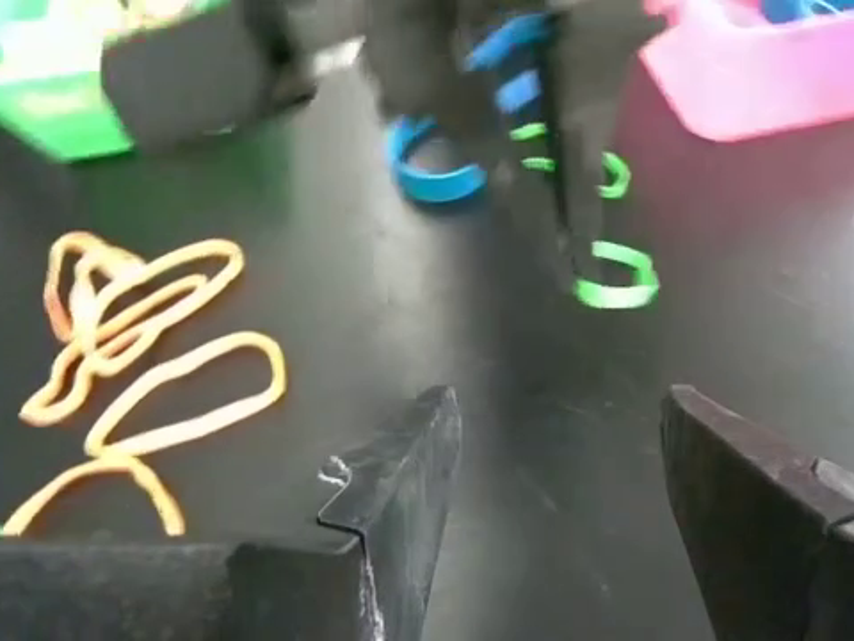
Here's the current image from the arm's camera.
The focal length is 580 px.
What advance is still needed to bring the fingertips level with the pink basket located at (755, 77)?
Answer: 0.183 metres
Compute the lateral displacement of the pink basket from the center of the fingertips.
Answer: Right 0.097 metres
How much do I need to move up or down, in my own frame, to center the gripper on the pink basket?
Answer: Up 0.065 metres
